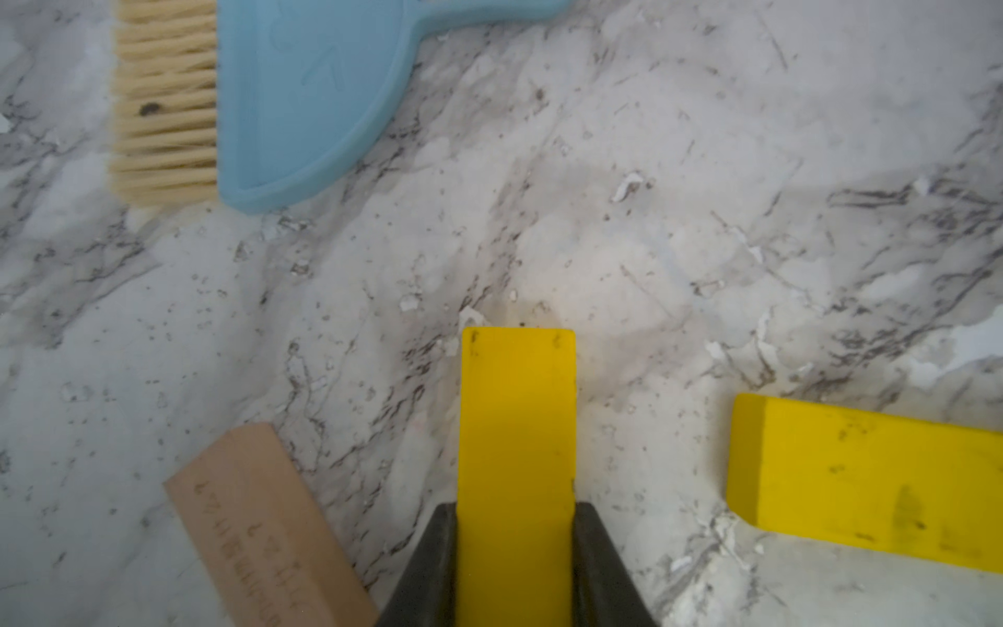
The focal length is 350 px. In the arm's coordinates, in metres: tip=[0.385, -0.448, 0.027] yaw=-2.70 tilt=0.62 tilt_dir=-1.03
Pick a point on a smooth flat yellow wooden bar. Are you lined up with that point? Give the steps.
Smooth flat yellow wooden bar: pixel (516, 418)
Going straight down, the gripper lands at: (506, 518)
Gap right in the image ≈ 0.003 m
Gap up in the image ≈ 0.026 m
Image right, in the arm's axes = (cos(yaw), sin(yaw)) = (cos(-2.70), sin(-2.70)) = (-0.904, -0.427)
Image up, in the arm's axes = (-sin(yaw), cos(yaw)) = (0.427, -0.904)
Move = gap right * image right + gap up * image up = 0.003 * (-0.904, -0.427) + 0.026 * (0.427, -0.904) = (0.008, -0.025) m
Target = tip + move = (0.385, -0.448) + (0.008, -0.025) = (0.393, -0.473) m
Distance to move = sqrt(0.008^2 + (-0.025)^2) = 0.026 m
Lined up (within 0.02 m)? 0.026 >= 0.02, so no
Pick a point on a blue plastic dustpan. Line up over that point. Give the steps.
Blue plastic dustpan: pixel (315, 99)
Going straight down, the gripper lands at: (506, 518)
Gap right in the image ≈ -0.063 m
Gap up in the image ≈ 0.120 m
Image right, in the arm's axes = (cos(yaw), sin(yaw)) = (cos(-2.70), sin(-2.70)) = (-0.904, -0.427)
Image up, in the arm's axes = (-sin(yaw), cos(yaw)) = (0.427, -0.904)
Move = gap right * image right + gap up * image up = -0.063 * (-0.904, -0.427) + 0.120 * (0.427, -0.904) = (0.108, -0.082) m
Target = tip + move = (0.385, -0.448) + (0.108, -0.082) = (0.493, -0.530) m
Distance to move = sqrt(0.108^2 + (-0.082)^2) = 0.136 m
Lined up before the move (within 0.02 m)? 0.136 >= 0.02, so no
